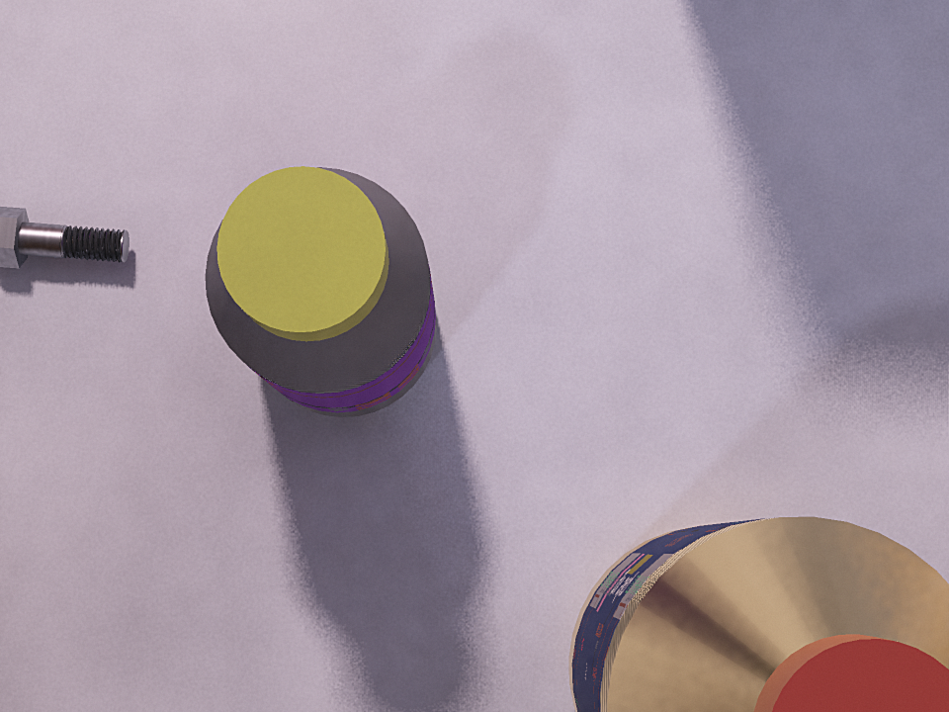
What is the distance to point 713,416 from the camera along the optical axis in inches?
15.87

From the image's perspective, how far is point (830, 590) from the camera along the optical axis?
0.27m

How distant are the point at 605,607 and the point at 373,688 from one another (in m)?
0.08

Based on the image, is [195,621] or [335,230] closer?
[335,230]

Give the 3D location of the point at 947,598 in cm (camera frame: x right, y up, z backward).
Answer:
(7.8, -4.0, -28.1)

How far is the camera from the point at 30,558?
0.40 m

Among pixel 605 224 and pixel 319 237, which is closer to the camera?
pixel 319 237

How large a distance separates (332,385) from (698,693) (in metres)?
0.10

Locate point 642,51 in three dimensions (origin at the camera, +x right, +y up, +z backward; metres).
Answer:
(0.041, 0.074, -0.413)

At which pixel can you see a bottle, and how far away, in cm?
(323,290), 30.3 cm

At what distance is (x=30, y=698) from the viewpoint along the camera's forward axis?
395mm

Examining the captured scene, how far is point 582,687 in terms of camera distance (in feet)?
1.13

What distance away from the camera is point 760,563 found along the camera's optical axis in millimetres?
276

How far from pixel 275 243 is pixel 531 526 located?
0.12 m

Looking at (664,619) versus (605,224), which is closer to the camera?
(664,619)

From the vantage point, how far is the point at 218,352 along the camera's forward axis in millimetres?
405

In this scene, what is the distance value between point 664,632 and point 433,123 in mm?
173

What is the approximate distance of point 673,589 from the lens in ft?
0.92
